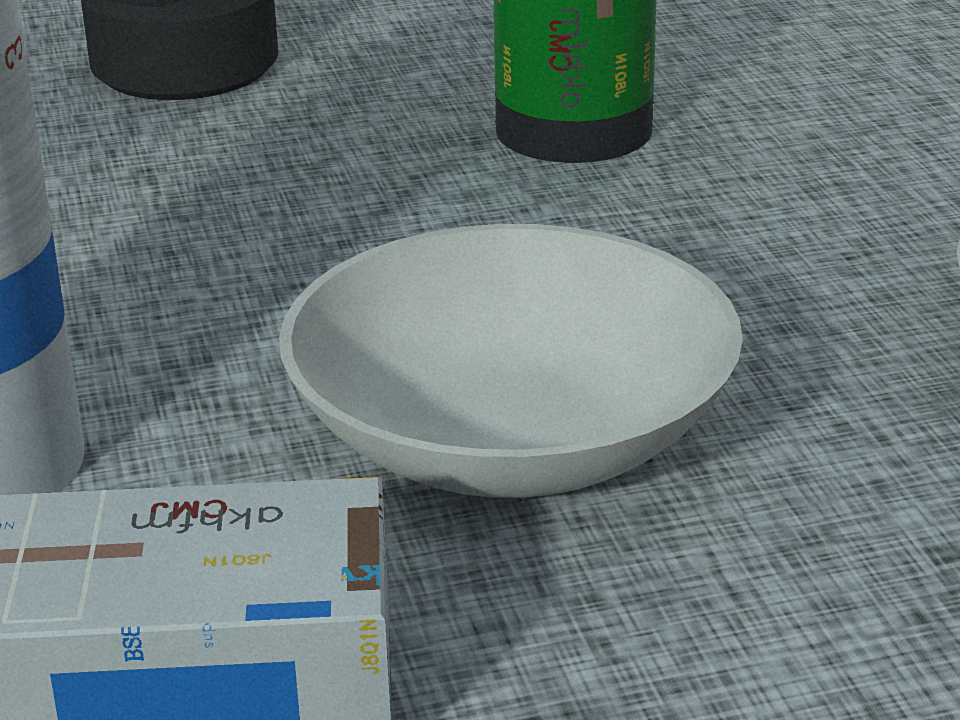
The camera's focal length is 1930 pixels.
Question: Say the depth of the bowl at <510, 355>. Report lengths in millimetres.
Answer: 524

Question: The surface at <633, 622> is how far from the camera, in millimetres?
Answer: 432

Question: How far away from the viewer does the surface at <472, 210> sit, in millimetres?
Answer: 610

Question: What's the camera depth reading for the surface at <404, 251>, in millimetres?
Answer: 524

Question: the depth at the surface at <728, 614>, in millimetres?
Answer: 434

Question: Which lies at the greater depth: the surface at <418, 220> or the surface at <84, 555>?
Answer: surface at <418, 220>

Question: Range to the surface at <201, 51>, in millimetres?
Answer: 679

